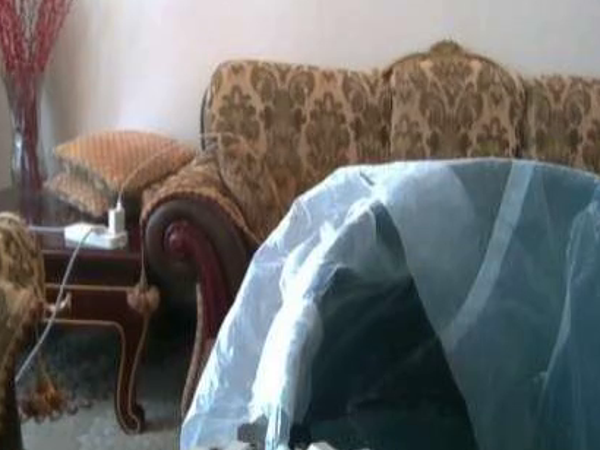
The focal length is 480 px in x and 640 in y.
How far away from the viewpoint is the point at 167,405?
1.531 metres

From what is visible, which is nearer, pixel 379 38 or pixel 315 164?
pixel 315 164

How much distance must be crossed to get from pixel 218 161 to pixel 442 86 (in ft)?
3.217

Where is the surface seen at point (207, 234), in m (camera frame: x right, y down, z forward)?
(-0.265, 0.019, 1.329)

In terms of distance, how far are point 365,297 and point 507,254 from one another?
6.8cm

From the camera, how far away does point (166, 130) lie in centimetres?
215.0

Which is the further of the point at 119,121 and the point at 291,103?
the point at 119,121

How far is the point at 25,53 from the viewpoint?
189.3cm

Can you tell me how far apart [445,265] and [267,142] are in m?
1.669

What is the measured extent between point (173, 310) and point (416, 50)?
4.688 feet

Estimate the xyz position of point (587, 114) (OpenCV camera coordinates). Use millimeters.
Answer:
(1111, -317, 1997)

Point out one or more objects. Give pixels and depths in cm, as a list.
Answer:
- bag [463, 332]: 22.4 cm

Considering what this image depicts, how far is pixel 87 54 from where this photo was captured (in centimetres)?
208.0

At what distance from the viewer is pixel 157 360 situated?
147.1cm

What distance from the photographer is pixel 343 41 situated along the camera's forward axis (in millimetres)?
2179

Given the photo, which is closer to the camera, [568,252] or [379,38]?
[568,252]

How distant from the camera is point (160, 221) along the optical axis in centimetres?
131.2

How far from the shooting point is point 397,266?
0.715 ft
